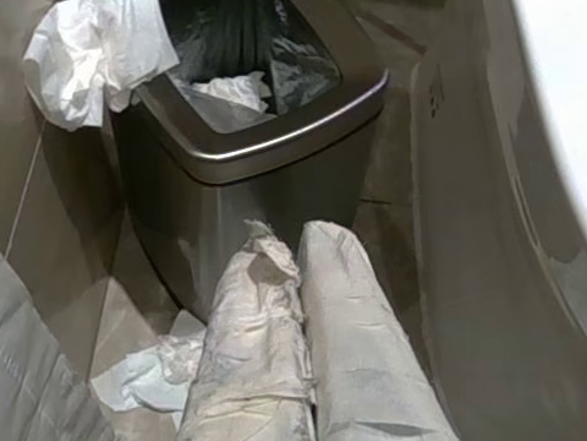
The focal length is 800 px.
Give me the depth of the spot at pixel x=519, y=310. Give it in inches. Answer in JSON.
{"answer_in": 25.0}
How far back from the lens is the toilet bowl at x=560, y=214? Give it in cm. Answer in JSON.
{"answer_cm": 42.4}
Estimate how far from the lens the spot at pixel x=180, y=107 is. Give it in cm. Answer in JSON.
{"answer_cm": 59.3}
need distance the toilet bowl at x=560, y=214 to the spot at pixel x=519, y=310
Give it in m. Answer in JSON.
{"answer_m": 0.227}
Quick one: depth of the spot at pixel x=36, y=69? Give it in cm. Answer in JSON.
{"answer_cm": 54.9}
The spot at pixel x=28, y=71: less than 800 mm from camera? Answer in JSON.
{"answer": true}
